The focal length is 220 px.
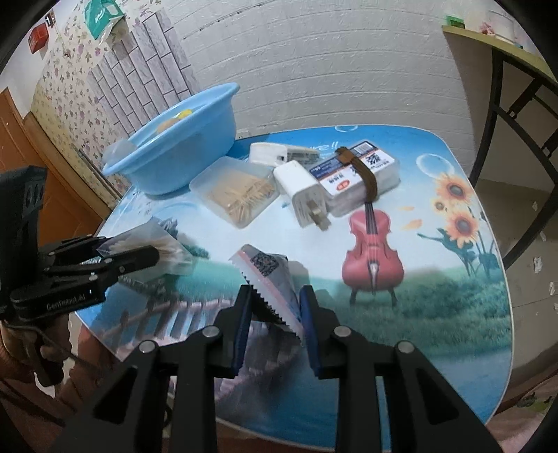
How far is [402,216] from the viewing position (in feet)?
0.507

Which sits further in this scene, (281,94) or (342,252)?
(281,94)

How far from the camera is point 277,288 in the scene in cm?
10.7

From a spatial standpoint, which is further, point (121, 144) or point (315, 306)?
point (121, 144)

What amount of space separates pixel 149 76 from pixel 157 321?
94.7 cm

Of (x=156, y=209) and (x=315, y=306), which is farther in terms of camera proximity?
(x=156, y=209)

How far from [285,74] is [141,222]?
63.0cm

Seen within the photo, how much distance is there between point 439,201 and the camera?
0.151 meters

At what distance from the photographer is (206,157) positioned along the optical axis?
0.848ft

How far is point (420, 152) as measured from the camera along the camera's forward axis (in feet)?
0.643

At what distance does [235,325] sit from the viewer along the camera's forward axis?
0.082 meters

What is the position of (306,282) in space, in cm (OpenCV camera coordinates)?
(2.1, 3.4, 14.6)

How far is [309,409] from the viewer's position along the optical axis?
0.092 meters

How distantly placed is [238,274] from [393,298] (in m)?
0.116

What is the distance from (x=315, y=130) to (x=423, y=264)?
237 millimetres

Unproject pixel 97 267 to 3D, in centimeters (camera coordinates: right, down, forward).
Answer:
(-13.2, 2.5, 11.5)

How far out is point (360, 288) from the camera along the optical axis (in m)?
0.132

